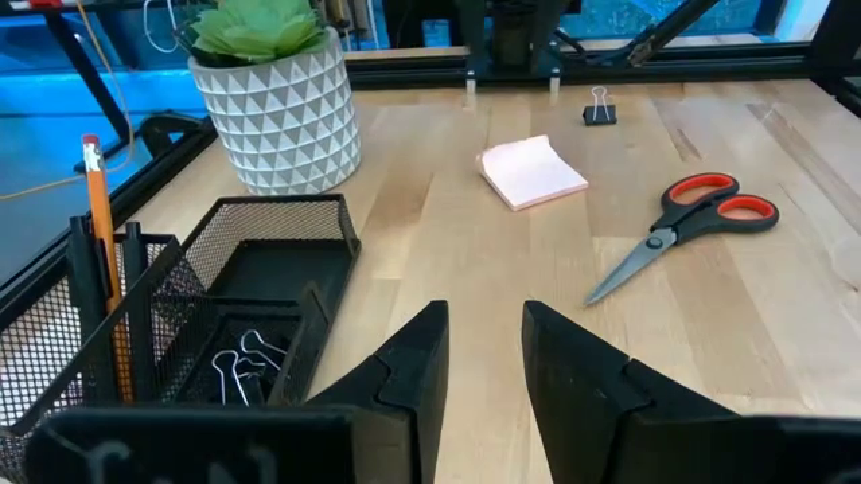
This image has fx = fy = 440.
[request] Find: distance between gripper tips and the orange pencil at (x=100, y=202).
[reply] 21.0 cm
